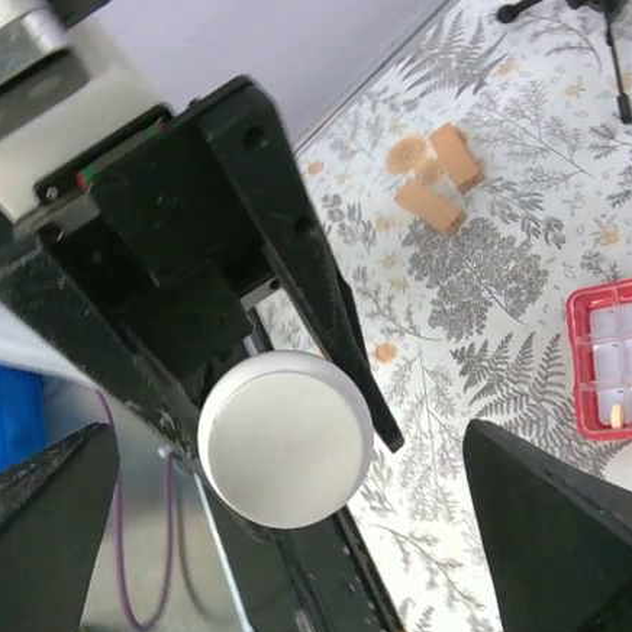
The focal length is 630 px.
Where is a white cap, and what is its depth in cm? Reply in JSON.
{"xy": [284, 431], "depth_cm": 16.5}
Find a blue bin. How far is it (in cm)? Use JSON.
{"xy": [12, 395], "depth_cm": 85.6}
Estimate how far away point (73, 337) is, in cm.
19.2
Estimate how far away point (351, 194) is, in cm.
66.8
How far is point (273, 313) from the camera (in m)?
0.673
